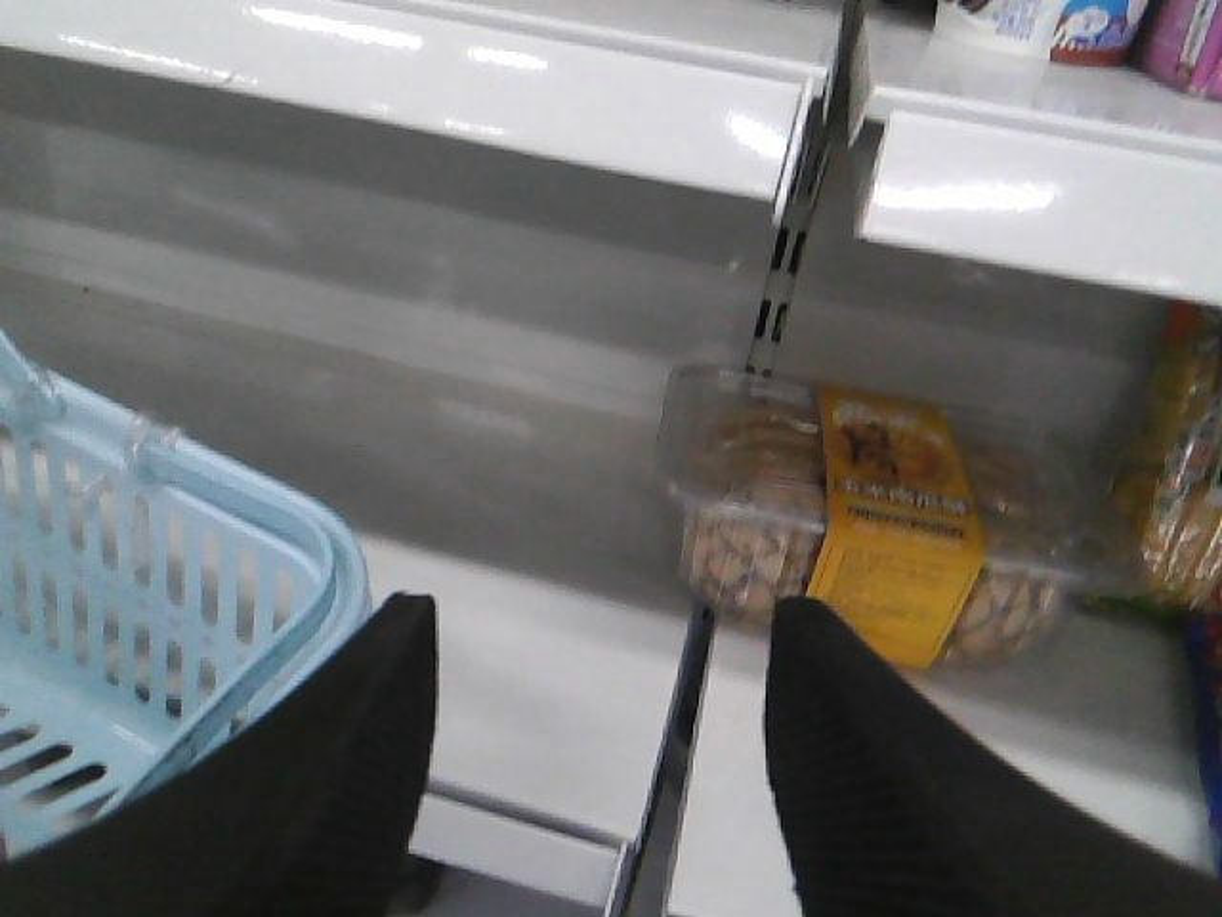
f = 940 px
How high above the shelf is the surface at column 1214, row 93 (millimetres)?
306 mm
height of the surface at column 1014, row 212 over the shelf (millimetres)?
284 mm
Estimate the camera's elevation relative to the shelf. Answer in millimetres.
339 mm
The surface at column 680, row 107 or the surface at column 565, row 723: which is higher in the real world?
the surface at column 680, row 107
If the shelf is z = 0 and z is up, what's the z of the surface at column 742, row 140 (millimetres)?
285 mm
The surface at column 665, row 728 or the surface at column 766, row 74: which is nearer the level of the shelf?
the surface at column 665, row 728
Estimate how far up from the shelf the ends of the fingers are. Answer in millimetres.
253 mm
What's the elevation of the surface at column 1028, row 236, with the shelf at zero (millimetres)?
280 mm
